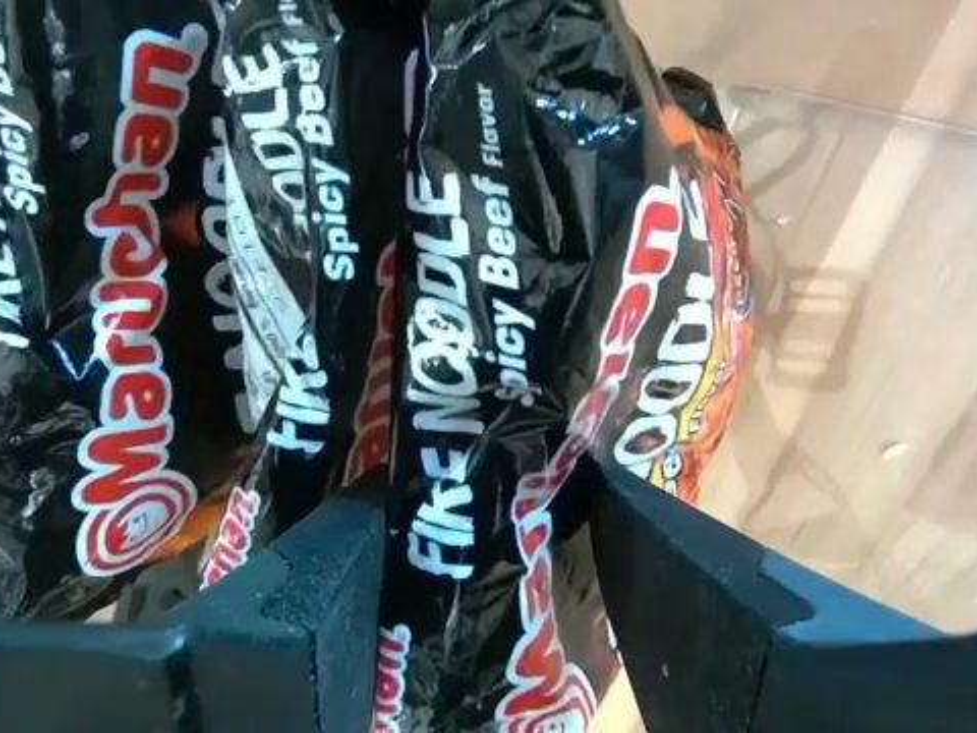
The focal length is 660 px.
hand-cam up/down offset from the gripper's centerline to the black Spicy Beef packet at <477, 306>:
up by 0.036 meters
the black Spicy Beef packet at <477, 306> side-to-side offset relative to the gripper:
left by 0.004 meters
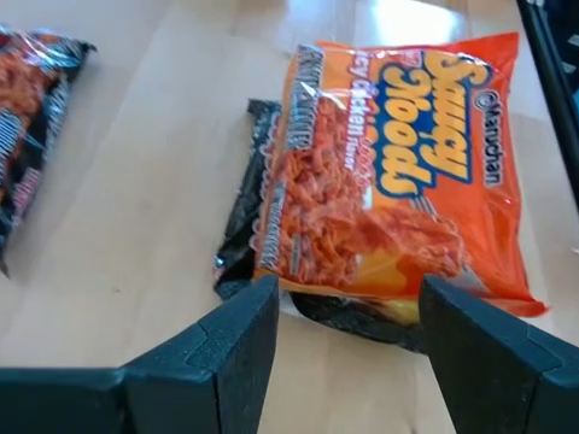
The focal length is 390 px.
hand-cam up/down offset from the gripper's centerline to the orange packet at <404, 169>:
up by 0.020 meters
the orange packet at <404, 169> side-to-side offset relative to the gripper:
right by 0.028 meters
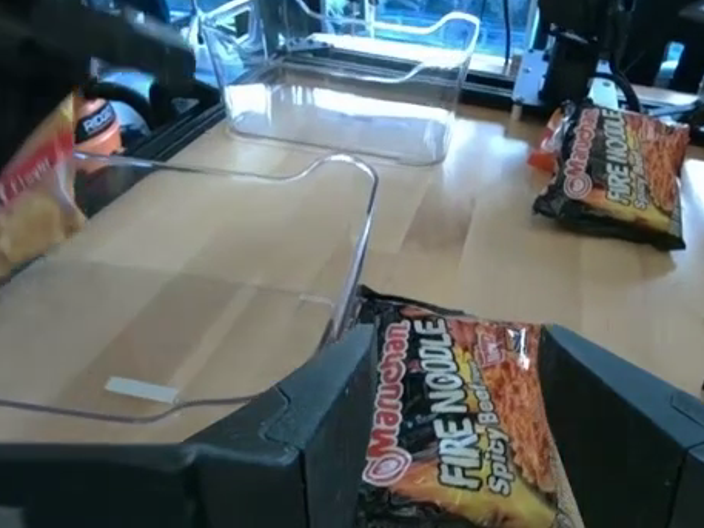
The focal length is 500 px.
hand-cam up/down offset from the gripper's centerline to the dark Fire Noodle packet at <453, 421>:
down by 0.100 meters
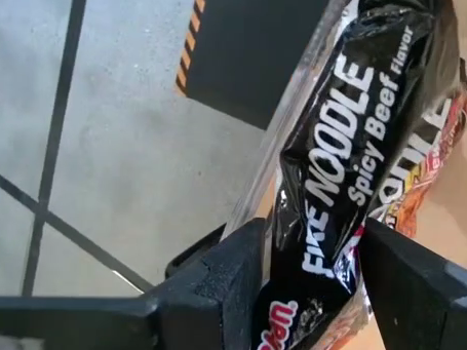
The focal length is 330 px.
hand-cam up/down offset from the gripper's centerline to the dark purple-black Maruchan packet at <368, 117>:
up by 0.041 meters
